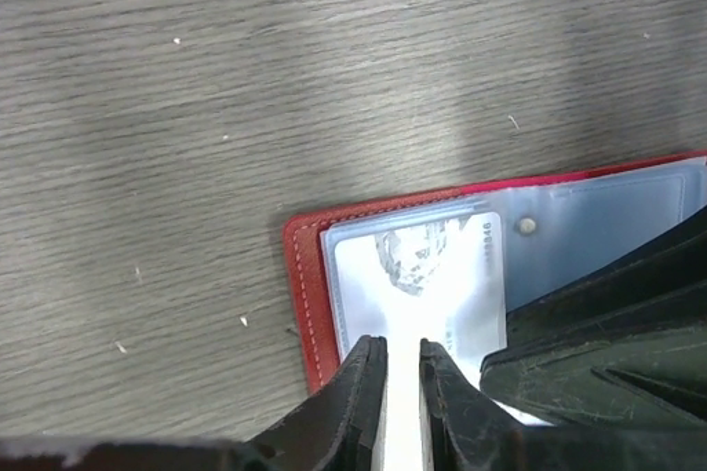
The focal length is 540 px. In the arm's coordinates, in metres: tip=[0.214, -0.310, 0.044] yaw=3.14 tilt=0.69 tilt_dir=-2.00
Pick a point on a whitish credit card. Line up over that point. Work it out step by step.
Whitish credit card: pixel (422, 280)
Going straight down, the gripper lands at: (376, 328)
Offset right in the picture ≈ 0.015 m
Offset up in the picture ≈ 0.014 m
Picture right, in the arm's axes = (cos(yaw), sin(yaw)) = (cos(3.14), sin(3.14)) = (-1.000, 0.002)
Picture up, in the arm's axes = (-sin(yaw), cos(yaw)) = (-0.002, -1.000)
Move = offset right * picture right + offset up * picture up = 0.015 * (-1.000, 0.002) + 0.014 * (-0.002, -1.000) = (-0.015, -0.014) m
Goal = tip + move = (0.214, -0.310) + (-0.015, -0.014) = (0.199, -0.324) m
Length of the move = sqrt((-0.015)^2 + (-0.014)^2) = 0.021 m
Lined up before the move (within 0.02 m)? 0.021 >= 0.02, so no
